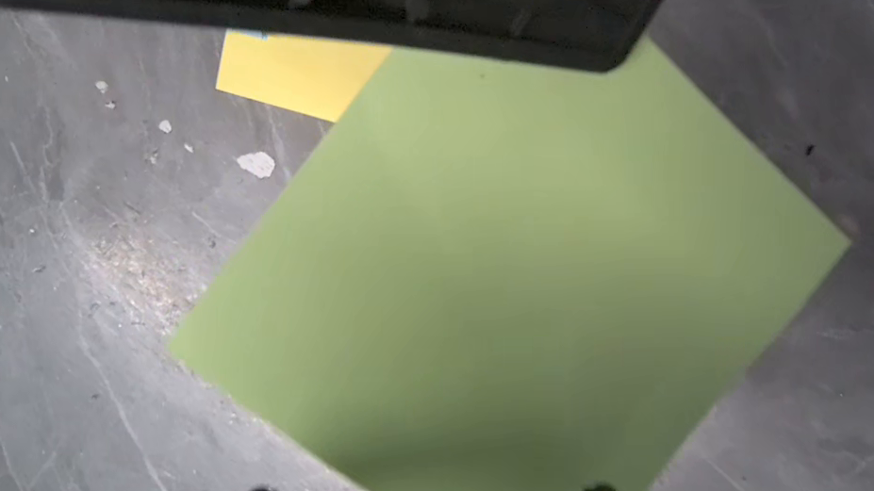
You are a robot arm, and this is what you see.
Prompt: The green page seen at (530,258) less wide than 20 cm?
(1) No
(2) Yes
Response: 2

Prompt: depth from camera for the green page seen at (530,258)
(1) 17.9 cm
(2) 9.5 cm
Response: 2

